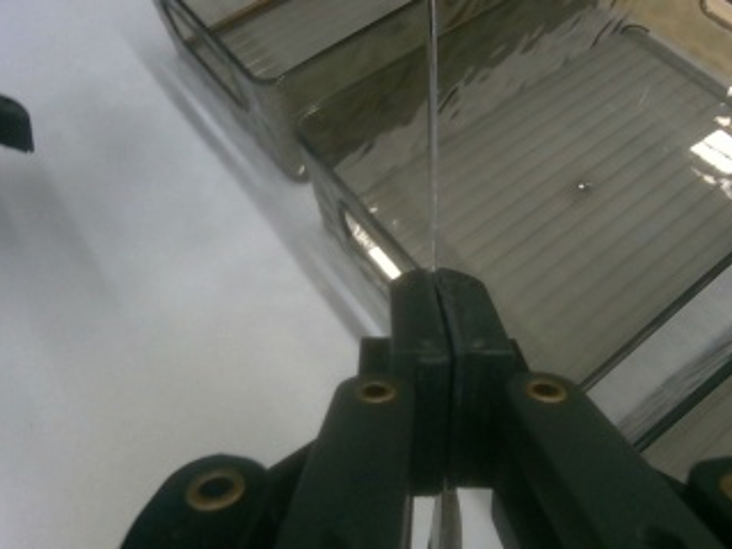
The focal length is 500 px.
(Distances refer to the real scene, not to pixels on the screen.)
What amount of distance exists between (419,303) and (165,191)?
24.2cm

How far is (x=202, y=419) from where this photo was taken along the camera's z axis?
0.233 metres

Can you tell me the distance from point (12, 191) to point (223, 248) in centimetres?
13.6

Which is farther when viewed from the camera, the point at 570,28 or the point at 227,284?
the point at 570,28

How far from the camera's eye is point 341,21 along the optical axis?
0.341 metres

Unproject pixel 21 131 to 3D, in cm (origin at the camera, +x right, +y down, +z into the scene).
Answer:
(-15.7, -6.6, 23.3)

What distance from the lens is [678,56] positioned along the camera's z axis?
31.2cm

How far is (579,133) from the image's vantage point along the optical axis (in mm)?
289

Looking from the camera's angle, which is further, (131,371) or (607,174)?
(607,174)

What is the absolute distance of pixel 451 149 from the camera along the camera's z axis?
28.9 centimetres

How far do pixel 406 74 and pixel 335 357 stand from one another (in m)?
0.138

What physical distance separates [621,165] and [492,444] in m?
0.253

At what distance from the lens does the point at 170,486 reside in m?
0.058

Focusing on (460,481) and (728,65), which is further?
(728,65)

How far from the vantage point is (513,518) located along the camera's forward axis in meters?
0.069

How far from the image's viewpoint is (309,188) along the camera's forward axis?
0.286 meters

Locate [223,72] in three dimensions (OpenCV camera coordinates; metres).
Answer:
(-0.078, -0.111, 0.276)

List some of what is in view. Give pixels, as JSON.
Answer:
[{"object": "thin shiny metal utensil", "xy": [435, 138]}]
